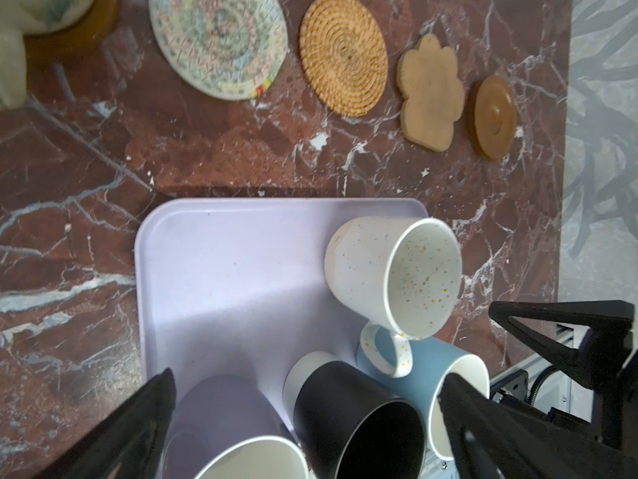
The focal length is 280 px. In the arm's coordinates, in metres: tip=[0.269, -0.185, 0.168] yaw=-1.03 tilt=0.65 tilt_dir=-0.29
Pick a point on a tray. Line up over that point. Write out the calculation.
Tray: at (238, 305)
Spot straight below the gripper: (211, 289)
Gap right in the image ≈ 0.023 m
Gap up in the image ≈ -0.016 m
Image right, in the arm's axes = (cos(yaw), sin(yaw)) = (cos(-1.03), sin(-1.03)) = (0.515, -0.857)
Image up, in the arm's axes = (-sin(yaw), cos(yaw)) = (0.857, 0.515)
Move = gap right * image right + gap up * image up = 0.023 * (0.515, -0.857) + (-0.016) * (0.857, 0.515) = (-0.002, -0.028) m
Target = tip + move = (0.269, -0.185) + (-0.002, -0.028) = (0.267, -0.213) m
Distance to move = sqrt((-0.002)^2 + (-0.028)^2) = 0.028 m
Lined up before moving (within 0.02 m)? 0.028 >= 0.02, so no
